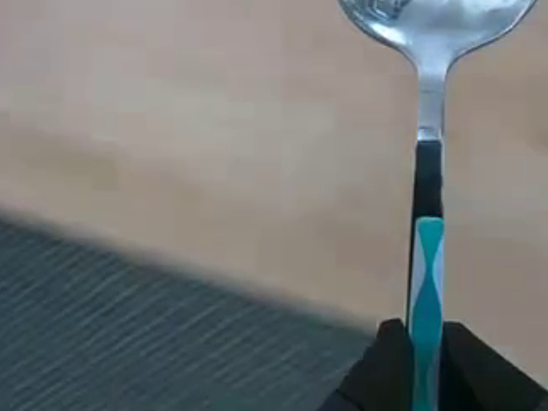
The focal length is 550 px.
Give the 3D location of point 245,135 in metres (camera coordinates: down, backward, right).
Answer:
(-0.027, -0.219, -0.010)

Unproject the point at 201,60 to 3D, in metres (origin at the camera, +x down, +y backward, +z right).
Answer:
(-0.055, -0.222, -0.026)

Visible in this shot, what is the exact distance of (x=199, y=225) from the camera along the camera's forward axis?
0.23 metres

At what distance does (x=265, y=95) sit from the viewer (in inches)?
8.51

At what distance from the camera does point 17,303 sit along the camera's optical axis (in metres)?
0.25

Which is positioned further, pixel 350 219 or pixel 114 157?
pixel 114 157

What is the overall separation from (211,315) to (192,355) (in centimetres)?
1.9

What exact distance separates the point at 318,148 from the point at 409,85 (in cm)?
4.1

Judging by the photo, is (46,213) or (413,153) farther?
(46,213)

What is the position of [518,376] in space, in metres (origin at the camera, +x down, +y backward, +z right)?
(0.025, -0.074, 0.035)

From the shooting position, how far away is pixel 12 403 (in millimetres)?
254

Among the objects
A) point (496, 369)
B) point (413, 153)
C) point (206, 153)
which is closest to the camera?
point (496, 369)

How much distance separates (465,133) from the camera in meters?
0.20

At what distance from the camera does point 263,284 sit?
0.724ft

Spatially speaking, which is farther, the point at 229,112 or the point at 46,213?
the point at 46,213

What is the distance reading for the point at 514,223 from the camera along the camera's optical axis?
19.4cm

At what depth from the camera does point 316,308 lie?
21.6cm

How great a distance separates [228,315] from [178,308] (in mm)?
21

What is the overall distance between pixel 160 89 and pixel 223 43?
0.100 ft

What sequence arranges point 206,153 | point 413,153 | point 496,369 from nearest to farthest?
point 496,369 < point 413,153 < point 206,153

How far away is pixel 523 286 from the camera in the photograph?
0.19 m

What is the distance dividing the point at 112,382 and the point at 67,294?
0.04 m
